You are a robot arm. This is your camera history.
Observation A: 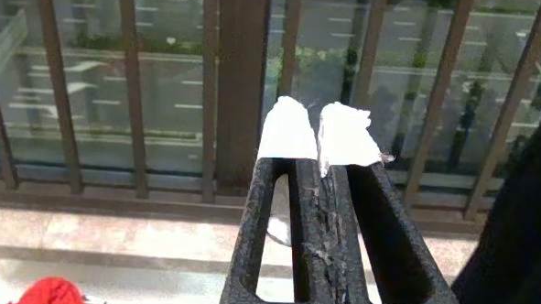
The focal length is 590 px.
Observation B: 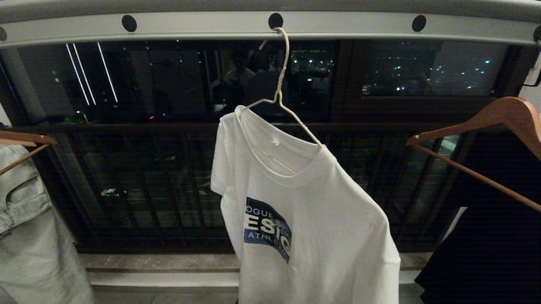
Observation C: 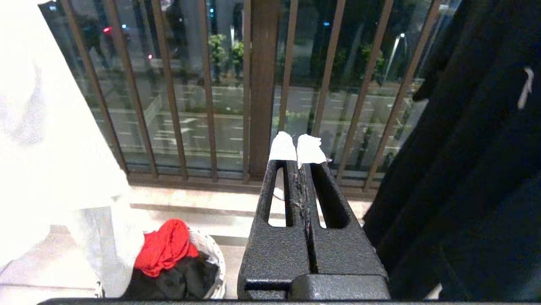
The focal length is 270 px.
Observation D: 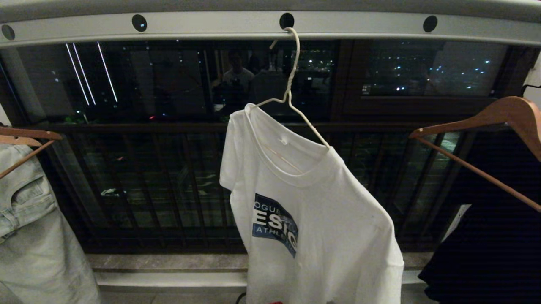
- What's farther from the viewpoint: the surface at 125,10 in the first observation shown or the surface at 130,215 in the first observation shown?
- The surface at 130,215 in the first observation shown
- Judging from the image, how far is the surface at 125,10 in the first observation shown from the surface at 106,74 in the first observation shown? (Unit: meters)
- 0.133 metres
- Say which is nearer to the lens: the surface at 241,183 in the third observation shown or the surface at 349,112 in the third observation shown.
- The surface at 349,112 in the third observation shown
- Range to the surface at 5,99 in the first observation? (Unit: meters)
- 1.049 metres
